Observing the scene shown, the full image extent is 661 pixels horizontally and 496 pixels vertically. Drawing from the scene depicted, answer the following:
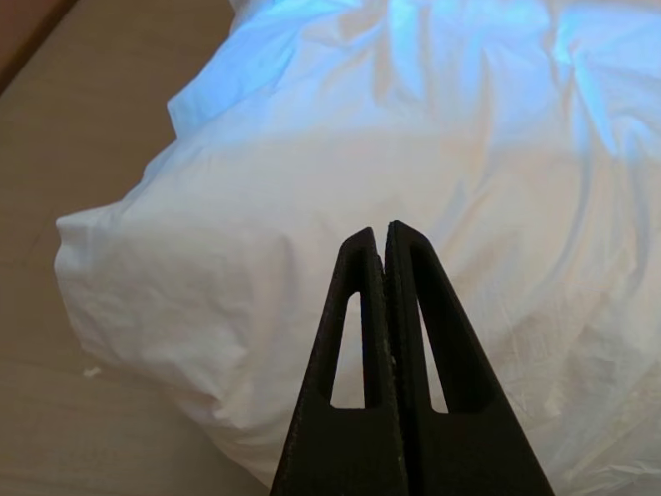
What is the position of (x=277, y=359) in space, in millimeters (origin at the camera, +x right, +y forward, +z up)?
(-55, 562, -117)

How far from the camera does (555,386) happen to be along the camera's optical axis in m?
0.57

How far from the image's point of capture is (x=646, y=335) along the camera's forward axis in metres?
0.56

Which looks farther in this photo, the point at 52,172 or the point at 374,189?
the point at 52,172

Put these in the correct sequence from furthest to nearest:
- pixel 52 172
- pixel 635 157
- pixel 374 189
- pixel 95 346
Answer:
1. pixel 52 172
2. pixel 635 157
3. pixel 95 346
4. pixel 374 189

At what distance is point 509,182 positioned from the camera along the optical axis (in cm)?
59.2

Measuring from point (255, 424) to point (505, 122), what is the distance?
465 mm

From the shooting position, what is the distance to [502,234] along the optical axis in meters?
0.56

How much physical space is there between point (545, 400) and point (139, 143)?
46.75 inches

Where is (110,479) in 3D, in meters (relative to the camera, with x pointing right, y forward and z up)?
(-0.381, 0.924, -0.402)

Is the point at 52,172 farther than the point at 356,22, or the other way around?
the point at 52,172

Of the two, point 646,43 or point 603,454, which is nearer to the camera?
point 603,454

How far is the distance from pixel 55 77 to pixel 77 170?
35.7 cm

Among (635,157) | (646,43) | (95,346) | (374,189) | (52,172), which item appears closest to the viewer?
(374,189)

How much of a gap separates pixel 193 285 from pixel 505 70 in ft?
1.74

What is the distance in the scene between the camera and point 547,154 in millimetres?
649

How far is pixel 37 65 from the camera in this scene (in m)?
1.51

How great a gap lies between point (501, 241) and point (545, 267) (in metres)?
0.05

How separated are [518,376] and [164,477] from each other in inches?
26.40

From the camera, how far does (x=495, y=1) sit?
94.1 cm

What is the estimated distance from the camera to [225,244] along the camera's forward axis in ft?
1.76

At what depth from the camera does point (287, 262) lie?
54.0 centimetres

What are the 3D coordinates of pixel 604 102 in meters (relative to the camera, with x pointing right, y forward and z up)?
(0.400, 0.790, 0.211)
